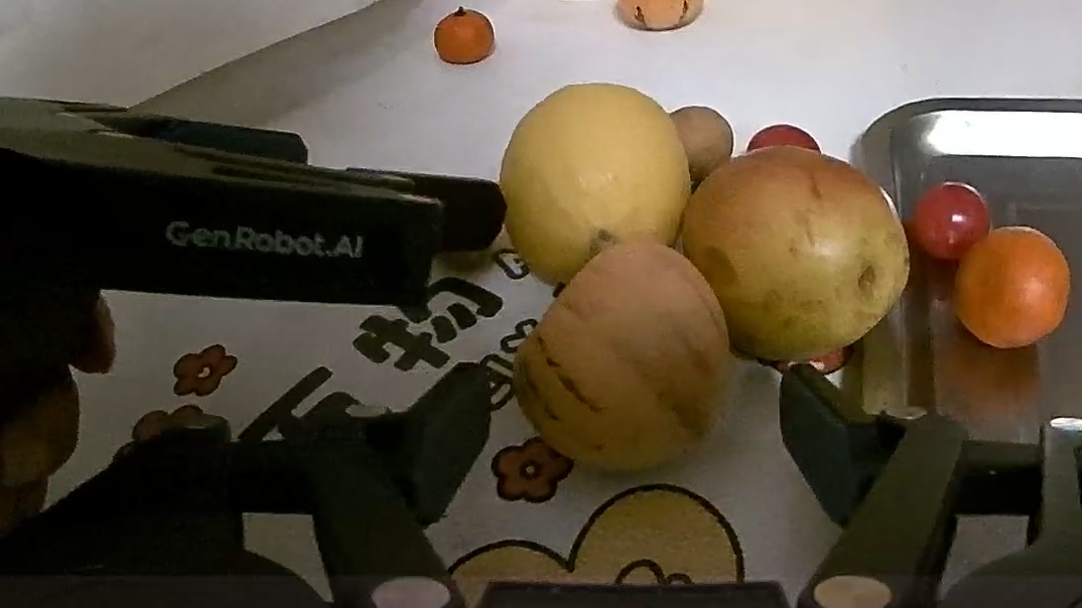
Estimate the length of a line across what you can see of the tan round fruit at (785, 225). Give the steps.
Actual span ≈ 5.1 cm
Endpoints: (748, 154), (849, 344)
Span in the image = √((849 − 748)² + (344 − 154)²) = 215 px
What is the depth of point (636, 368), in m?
0.133
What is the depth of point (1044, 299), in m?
0.168
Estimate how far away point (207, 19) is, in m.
0.272
